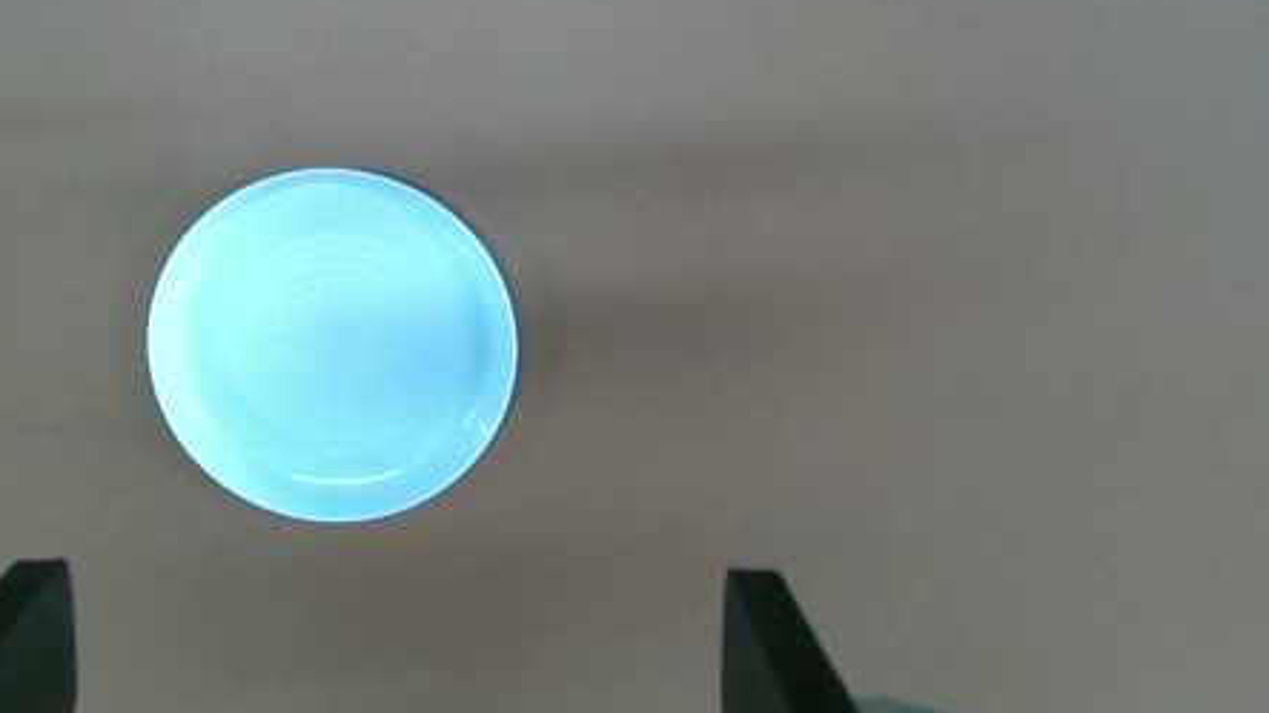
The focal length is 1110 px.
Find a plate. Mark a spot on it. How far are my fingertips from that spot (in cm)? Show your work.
Where the fingertips would meet: at (409, 597), depth ≈ 16.4 cm
Plate: at (333, 339), depth ≈ 57.3 cm
Forward = object depth - fingertip depth = 57.3 - 16.4 = 40.9 cm
Right of the fingertips ≈ -6.6 cm
Down from the fingertips ≈ 1.6 cm
Total distance = √(forward² + right² + down²) = √(40.9² + (-6.6)² + 1.6²) = 41.5 cm
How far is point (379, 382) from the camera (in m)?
0.576
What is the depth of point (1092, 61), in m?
0.550
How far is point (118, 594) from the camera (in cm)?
60.3
